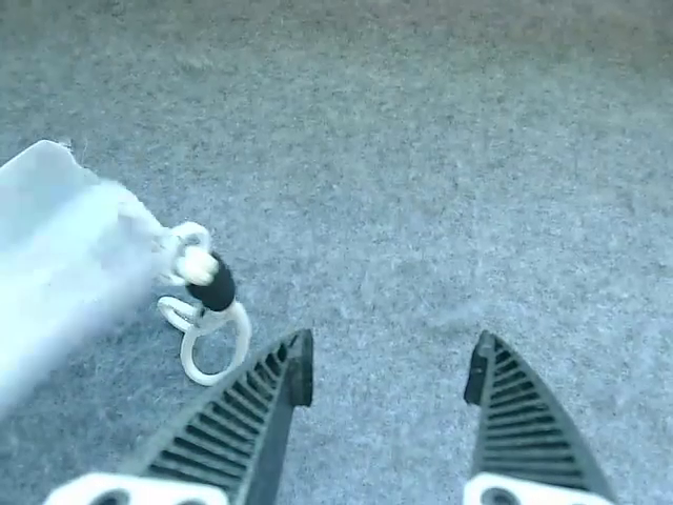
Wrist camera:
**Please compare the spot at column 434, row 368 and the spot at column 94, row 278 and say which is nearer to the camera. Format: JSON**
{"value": "spot at column 94, row 278"}

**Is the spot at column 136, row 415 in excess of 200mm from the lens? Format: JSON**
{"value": true}

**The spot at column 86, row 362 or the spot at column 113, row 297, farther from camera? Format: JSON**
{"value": "spot at column 86, row 362"}

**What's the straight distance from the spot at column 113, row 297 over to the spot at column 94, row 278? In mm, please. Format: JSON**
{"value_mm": 9}

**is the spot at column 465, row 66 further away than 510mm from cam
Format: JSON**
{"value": false}

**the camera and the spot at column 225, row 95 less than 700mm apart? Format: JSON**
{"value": true}

